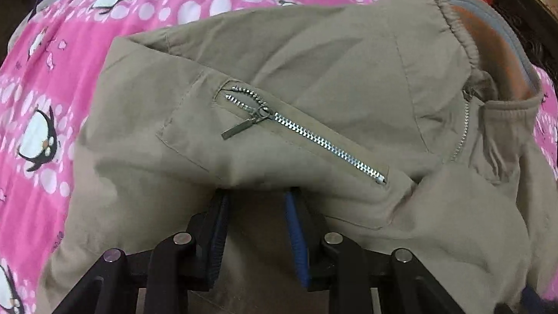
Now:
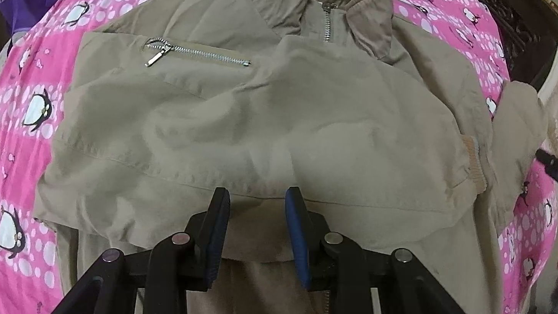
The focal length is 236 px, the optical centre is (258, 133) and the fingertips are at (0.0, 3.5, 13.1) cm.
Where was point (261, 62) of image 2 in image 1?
[399, 181]
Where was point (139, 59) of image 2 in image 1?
[208, 116]
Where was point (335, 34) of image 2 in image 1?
[469, 135]
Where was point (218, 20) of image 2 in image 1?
[351, 85]
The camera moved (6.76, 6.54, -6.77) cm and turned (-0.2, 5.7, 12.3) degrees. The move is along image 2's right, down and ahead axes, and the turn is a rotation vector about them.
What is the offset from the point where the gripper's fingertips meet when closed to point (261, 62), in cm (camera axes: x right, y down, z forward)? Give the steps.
Same point in image 1: (399, 181)
Lens distortion: too large to triangulate
Estimated depth ≈ 18.8 cm
Right of the camera ≈ 0.3 cm
Down from the camera ≈ -5.9 cm
From the fingertips = (right, down, depth) − fingertips = (0.3, -5.9, 18.8) − (0.0, 3.5, 13.1) = (0.3, -9.4, 5.7) cm
Between the fingers? no
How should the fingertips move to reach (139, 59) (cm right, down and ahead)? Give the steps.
Same point in image 1: (208, 116)
Lens distortion: too large to triangulate
Estimated depth ≈ 18.3 cm
Right of the camera ≈ -10.6 cm
Down from the camera ≈ -6.6 cm
From the fingertips = (right, down, depth) − fingertips = (-10.6, -6.6, 18.3) − (0.0, 3.5, 13.1) = (-10.6, -10.1, 5.2) cm
Between the fingers? no
